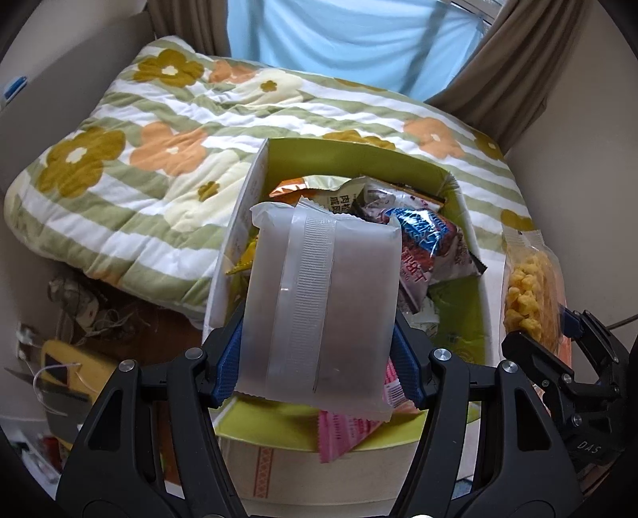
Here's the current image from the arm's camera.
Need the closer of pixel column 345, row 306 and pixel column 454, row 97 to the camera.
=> Pixel column 345, row 306 is closer.
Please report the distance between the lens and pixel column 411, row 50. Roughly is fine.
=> Roughly 95cm.
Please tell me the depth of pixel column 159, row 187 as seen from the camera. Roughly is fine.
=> Roughly 54cm.
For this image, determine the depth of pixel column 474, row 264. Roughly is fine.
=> Somewhere near 22cm.
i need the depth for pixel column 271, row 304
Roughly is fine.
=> About 10cm.
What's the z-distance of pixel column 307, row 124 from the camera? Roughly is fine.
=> Approximately 77cm.
